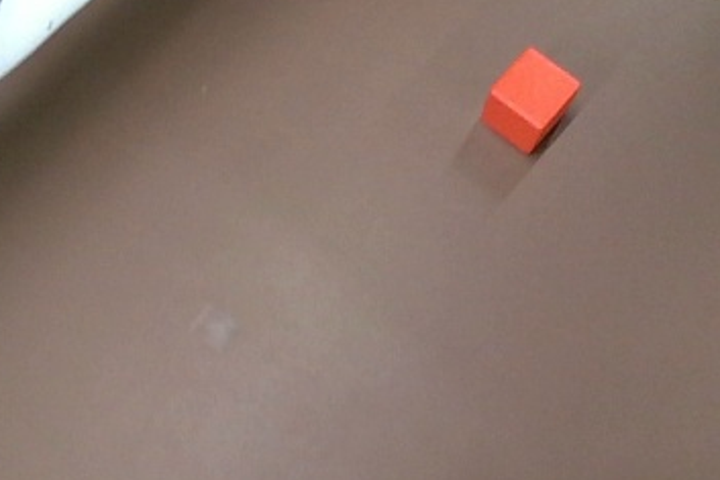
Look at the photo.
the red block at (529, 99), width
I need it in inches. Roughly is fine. I'd put it at 2 inches.
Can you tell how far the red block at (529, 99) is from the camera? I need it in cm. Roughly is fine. Roughly 58 centimetres from the viewpoint.
